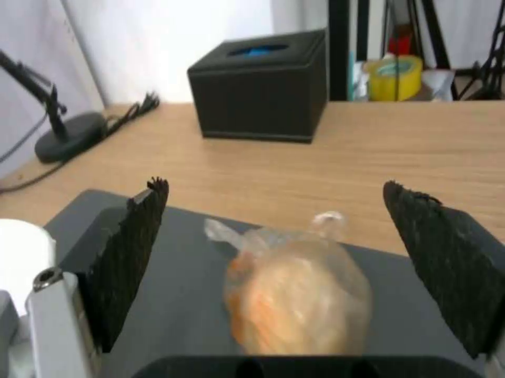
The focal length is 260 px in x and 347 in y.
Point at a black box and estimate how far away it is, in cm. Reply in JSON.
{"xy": [260, 86], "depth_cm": 38.5}
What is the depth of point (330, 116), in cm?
41.9
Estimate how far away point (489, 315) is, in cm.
7.1
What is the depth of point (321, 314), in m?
0.157
